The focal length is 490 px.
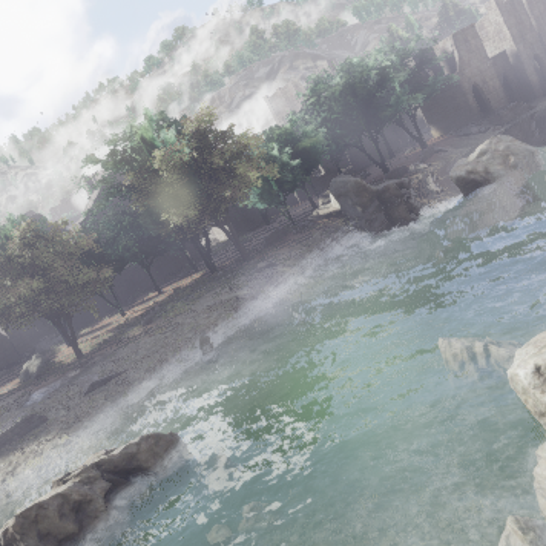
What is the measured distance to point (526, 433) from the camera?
12.0 m

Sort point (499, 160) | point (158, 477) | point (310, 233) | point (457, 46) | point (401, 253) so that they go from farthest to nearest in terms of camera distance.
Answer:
point (457, 46) > point (310, 233) > point (499, 160) > point (401, 253) > point (158, 477)

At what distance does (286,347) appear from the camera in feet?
71.7

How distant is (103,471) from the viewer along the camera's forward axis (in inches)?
537

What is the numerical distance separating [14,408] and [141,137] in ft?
63.9

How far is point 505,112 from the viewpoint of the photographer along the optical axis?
179ft

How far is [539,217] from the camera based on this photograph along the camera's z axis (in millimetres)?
25990

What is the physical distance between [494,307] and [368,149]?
51025 millimetres

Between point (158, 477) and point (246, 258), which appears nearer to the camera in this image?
point (158, 477)

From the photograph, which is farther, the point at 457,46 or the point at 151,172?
the point at 457,46

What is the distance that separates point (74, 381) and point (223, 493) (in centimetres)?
1343

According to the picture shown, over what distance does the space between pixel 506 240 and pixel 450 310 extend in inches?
289

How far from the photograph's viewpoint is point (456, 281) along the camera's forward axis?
73.0 ft

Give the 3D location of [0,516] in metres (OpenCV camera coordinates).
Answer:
(-9.35, 8.28, 16.37)

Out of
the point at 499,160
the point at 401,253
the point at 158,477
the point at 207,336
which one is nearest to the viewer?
the point at 158,477

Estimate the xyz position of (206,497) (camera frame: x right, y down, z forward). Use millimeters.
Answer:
(-1962, 6300, 14198)

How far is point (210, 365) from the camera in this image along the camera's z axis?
22.3m

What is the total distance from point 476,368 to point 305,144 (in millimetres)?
31775

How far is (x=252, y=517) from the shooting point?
12407 millimetres

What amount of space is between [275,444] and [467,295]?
29.8ft

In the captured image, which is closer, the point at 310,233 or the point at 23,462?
the point at 23,462

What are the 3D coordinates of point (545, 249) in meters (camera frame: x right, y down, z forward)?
(11.08, -1.08, 21.79)

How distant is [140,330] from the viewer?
28352 millimetres
